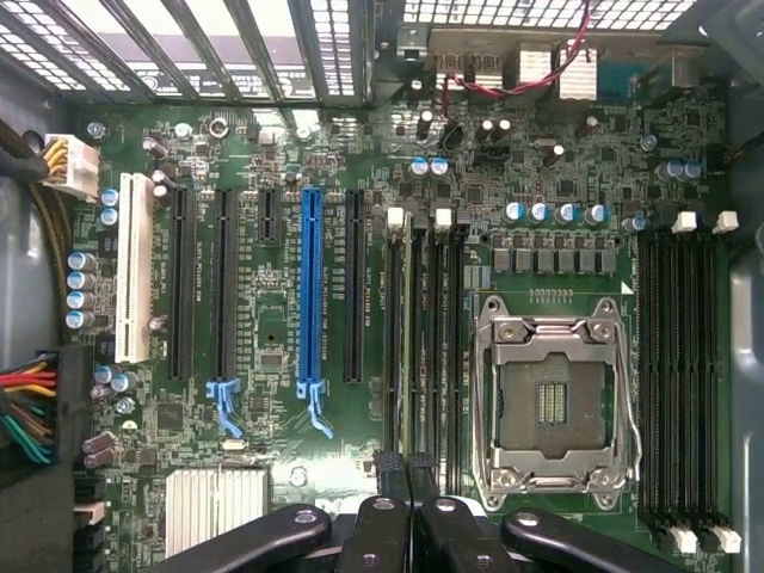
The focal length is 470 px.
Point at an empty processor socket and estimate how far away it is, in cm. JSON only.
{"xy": [552, 400], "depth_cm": 22.8}
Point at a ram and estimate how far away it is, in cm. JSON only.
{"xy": [407, 336], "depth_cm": 22.5}
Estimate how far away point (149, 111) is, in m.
0.229
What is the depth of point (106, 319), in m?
0.224
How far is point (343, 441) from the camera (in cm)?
22.7
